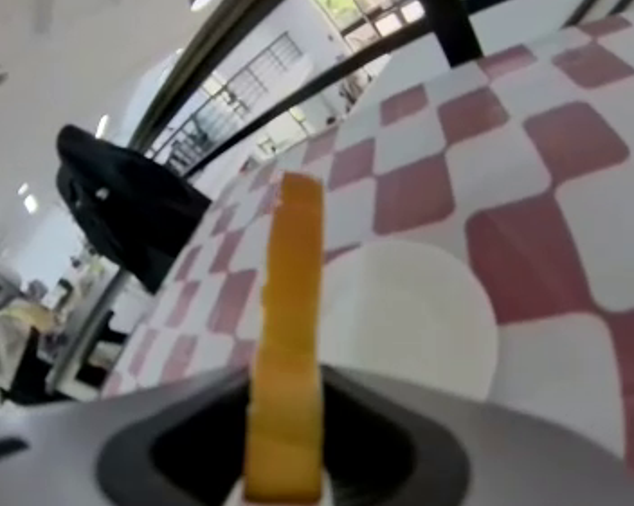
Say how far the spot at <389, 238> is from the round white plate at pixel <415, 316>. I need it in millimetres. 70 millimetres
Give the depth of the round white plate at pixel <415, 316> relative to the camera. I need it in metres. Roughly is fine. 0.17 metres
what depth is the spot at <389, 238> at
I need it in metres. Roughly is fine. 0.21 metres
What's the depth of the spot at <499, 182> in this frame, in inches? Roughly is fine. 7 inches
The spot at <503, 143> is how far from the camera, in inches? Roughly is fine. 8 inches
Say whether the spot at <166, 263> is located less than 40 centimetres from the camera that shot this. No
